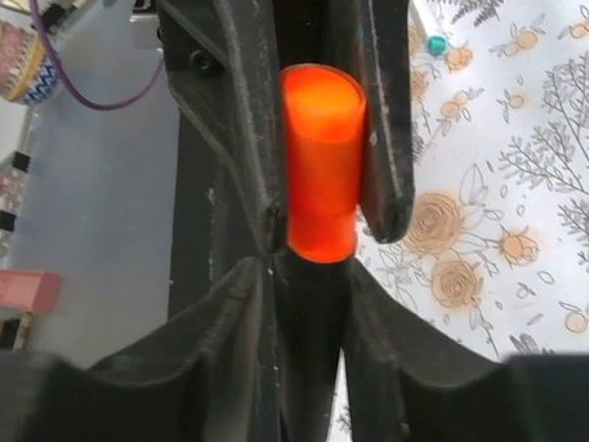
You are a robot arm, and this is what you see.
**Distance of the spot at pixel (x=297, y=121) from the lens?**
Looks like 8.9 cm.

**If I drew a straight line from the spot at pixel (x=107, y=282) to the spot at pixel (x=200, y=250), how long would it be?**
~14.7 cm

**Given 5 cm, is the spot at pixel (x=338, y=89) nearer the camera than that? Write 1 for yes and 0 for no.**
0

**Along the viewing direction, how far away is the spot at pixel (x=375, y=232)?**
About 9.5 cm.

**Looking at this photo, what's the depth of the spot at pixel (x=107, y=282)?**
It's 52.8 cm away.

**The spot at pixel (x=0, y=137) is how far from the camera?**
That's 225.1 cm.

